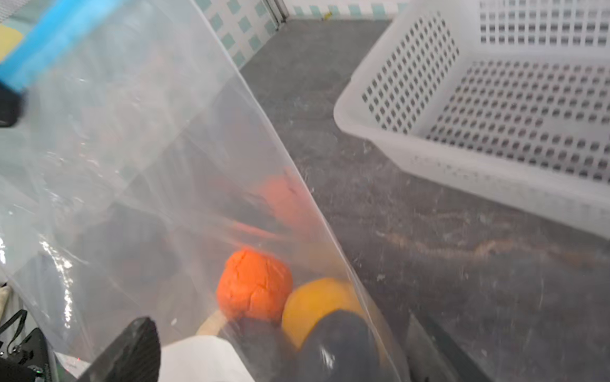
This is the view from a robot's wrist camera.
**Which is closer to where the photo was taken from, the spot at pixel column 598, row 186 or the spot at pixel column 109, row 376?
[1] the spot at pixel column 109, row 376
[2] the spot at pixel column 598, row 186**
[1] the spot at pixel column 109, row 376

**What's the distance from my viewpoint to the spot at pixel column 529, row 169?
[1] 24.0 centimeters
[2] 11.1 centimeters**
[1] 24.0 centimeters

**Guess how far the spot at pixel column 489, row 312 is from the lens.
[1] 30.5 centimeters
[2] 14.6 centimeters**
[1] 30.5 centimeters

